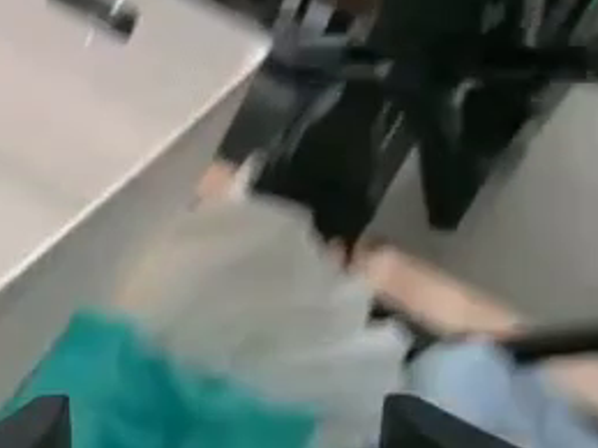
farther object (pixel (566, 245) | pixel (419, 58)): pixel (566, 245)
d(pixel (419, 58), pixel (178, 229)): 23.9 cm
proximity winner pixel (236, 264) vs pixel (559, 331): pixel (236, 264)
